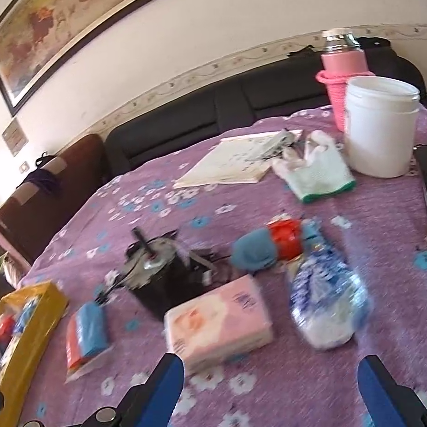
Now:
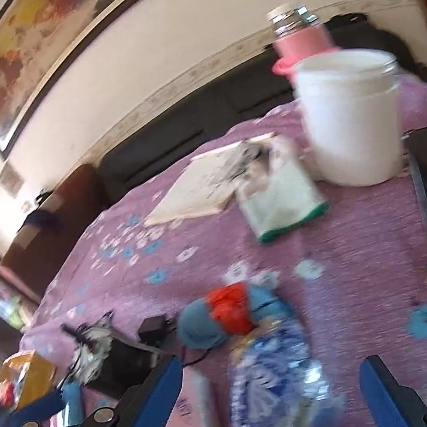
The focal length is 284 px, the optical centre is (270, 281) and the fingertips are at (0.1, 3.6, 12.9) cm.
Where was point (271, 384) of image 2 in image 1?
[328, 277]
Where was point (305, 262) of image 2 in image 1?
[338, 217]
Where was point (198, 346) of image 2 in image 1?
[249, 266]
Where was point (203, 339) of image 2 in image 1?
[255, 261]
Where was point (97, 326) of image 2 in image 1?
[157, 243]
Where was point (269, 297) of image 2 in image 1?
[316, 232]
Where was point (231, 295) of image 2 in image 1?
[290, 224]
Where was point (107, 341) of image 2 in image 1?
[169, 252]
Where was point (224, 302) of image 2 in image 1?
[285, 229]
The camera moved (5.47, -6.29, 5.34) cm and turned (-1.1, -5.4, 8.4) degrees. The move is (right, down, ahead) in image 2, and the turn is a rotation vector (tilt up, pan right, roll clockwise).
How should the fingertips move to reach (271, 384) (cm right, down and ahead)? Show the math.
Same point in image 1: (328, 277)
Lens distortion: small
Without the rotation = (328, 277) rotated by (1.1, 5.4, -8.4) degrees = (355, 261)
Shift in y = 261 - 384 = -123 px
Pixels from centre = 261 - 281 = -20 px
Depth = (focal length * move down - pixels from centre * move ahead) / shift = (284 * (-6.29) - (-20) * 5.34) / (-123) = (-1786.36 - (-106.8)) / (-123) = -1679.56 / (-123) = 13.7 cm
Right of the camera ~ 0.1 cm
Down from the camera ~ 5.2 cm
From the fingertips = (right, down, depth) - fingertips = (0.1, 5.2, 13.7) - (0.1, 3.6, 12.9) = (0.0, 1.6, 0.8) cm
Is that point where the fingertips would close? maybe
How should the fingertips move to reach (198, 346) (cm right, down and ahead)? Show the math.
Same point in image 1: (249, 266)
Lens distortion: small
Without the rotation = (249, 266) rotated by (1.1, 5.4, -8.4) degrees = (273, 262)
Shift in y = 262 - 346 = -84 px
Pixels from centre = 262 - 281 = -19 px
Depth = (focal length * move down - pixels from centre * move ahead) / shift = (284 * (-6.29) - (-19) * 5.34) / (-84) = (-1786.36 - (-101.46)) / (-84) = -1684.9 / (-84) = 20.1 cm
Right of the camera = (x - centre x) * depth / focal length = (198 - 270) * 20.1 / 284 = -5.1 cm
Down from the camera = (y - centre y) * depth / focal length = (346 - 281) * 20.1 / 284 = 4.6 cm
From the fingertips = (right, down, depth) - fingertips = (-5.1, 4.6, 20.1) - (0.1, 3.6, 12.9) = (-5.2, 1.0, 7.2) cm
Is that point where the fingertips would close? no
